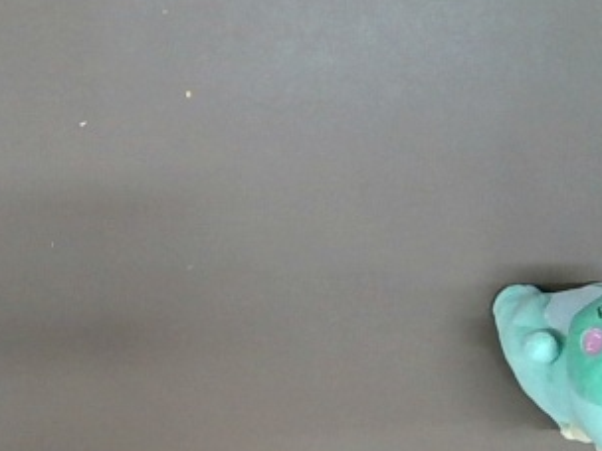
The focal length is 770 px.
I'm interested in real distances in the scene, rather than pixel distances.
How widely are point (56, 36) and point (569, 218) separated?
1.355 feet

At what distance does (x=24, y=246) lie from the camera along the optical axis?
1.926 feet

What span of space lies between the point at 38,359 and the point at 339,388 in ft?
0.814

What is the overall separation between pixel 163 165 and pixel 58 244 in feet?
0.344

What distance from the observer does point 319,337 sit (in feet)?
2.030

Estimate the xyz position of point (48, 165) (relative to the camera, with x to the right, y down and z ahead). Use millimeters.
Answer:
(-195, -47, 578)

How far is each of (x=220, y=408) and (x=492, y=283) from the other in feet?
0.785

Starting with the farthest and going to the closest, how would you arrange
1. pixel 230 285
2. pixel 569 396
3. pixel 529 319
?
pixel 230 285 > pixel 529 319 > pixel 569 396

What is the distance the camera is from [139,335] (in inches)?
23.90

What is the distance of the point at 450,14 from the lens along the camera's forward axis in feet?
1.915

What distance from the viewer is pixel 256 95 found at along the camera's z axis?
1.911 feet

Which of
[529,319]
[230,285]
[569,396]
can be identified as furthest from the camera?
[230,285]

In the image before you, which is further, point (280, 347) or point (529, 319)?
point (280, 347)

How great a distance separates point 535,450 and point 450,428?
75 millimetres

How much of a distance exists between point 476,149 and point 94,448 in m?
0.391

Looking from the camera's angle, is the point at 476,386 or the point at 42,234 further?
the point at 476,386

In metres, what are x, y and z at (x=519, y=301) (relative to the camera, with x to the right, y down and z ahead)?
(0.161, 0.058, 0.587)

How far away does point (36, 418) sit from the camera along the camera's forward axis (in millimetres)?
612

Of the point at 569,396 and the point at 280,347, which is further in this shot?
the point at 280,347

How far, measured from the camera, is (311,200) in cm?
59.9

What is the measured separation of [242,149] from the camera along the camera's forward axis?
23.17 inches

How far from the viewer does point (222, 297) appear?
607 mm

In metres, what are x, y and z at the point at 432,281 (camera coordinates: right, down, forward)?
(0.102, 0.045, 0.617)
